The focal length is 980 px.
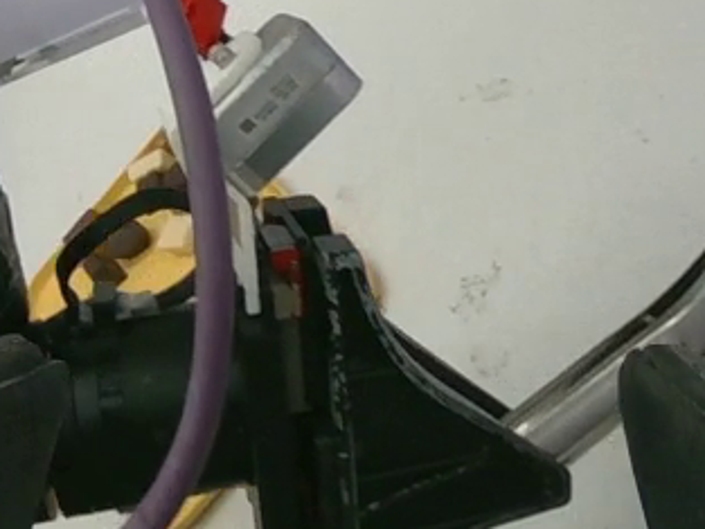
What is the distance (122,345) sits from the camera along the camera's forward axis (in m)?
0.268

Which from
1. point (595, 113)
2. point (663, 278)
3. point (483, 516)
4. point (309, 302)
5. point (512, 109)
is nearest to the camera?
point (309, 302)

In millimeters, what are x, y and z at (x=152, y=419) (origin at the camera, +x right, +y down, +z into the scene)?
(-54, 42, 264)

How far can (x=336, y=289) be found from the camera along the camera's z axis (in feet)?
0.840

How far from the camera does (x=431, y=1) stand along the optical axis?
70.8 cm

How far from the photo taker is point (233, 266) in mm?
241

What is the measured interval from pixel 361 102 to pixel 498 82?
0.113 m

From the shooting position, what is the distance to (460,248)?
1.928 feet

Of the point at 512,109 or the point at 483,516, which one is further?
the point at 512,109

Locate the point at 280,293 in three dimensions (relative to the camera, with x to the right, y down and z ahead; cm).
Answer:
(-1.8, 0.7, 25.2)

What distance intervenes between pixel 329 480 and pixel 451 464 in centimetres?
4.0

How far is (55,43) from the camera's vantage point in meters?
1.037

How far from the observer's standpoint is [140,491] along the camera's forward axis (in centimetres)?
27.1

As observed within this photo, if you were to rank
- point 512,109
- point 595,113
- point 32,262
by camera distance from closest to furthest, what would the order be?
point 595,113 → point 512,109 → point 32,262

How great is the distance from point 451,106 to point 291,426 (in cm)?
41.7

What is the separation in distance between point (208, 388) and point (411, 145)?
1.417ft

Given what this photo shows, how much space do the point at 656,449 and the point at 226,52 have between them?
15.4 centimetres

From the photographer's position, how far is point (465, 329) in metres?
0.559

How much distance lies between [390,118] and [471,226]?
123 mm

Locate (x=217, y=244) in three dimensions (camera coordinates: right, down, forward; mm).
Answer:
(-33, -5, 237)

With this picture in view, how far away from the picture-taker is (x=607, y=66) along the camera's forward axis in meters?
0.587

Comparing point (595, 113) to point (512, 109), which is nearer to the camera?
point (595, 113)

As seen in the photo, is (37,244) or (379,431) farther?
(37,244)
